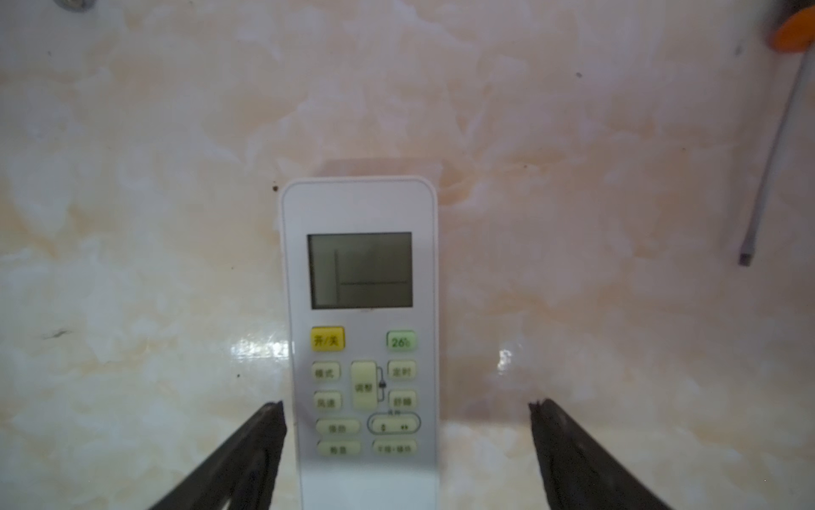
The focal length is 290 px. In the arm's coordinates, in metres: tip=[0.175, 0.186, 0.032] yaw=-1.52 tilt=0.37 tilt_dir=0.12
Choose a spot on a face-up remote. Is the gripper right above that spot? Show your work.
Face-up remote: pixel (359, 264)
Spot straight below the gripper: (402, 401)
Gap right in the image ~ -0.015 m
Gap up in the image ~ 0.047 m
Image right, in the arm's axes = (cos(yaw), sin(yaw)) = (cos(-1.52), sin(-1.52)) = (0.051, -0.999)
Image up, in the arm's axes = (-sin(yaw), cos(yaw)) = (0.999, 0.051)
Move = gap right * image right + gap up * image up = -0.015 * (0.051, -0.999) + 0.047 * (0.999, 0.051) = (0.046, 0.017) m
Target = tip + move = (0.175, 0.186) + (0.046, 0.017) = (0.221, 0.203) m
Distance to move = sqrt(0.046**2 + 0.017**2) = 0.049 m
Lined up (within 0.02 m)? 0.049 >= 0.02, so no
